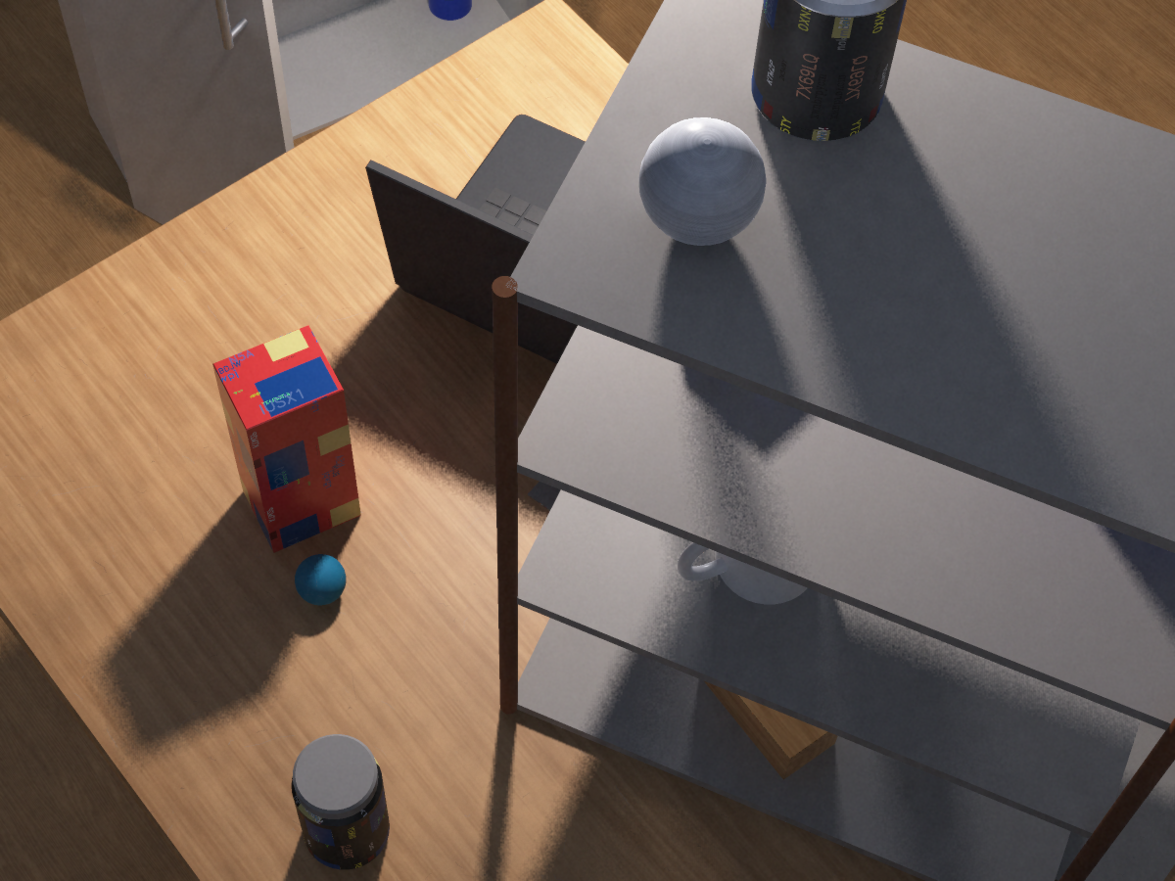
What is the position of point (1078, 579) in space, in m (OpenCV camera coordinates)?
(0.290, 0.082, 1.224)

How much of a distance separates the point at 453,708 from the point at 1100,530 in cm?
55.4

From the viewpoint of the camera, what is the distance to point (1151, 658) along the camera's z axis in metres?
1.200

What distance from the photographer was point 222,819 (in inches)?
60.41

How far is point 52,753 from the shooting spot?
2.304 meters

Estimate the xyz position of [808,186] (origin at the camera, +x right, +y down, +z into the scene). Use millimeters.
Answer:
(120, -139, 1132)

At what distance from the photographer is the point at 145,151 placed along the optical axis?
252.9cm

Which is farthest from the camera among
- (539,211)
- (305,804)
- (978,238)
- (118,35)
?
(118,35)

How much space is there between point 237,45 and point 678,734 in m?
1.011

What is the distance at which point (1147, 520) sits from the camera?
103.4 centimetres

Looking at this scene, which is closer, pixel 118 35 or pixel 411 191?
pixel 411 191

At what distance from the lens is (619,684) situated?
62.37 inches

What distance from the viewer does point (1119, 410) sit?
3.496 ft

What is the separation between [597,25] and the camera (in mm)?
2854

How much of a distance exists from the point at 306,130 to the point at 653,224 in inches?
66.90

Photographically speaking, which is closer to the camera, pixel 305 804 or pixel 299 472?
pixel 305 804

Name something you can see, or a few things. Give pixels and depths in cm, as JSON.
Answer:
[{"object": "ball", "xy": [320, 579], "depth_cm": 159.3}]

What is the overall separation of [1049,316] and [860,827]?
564 mm
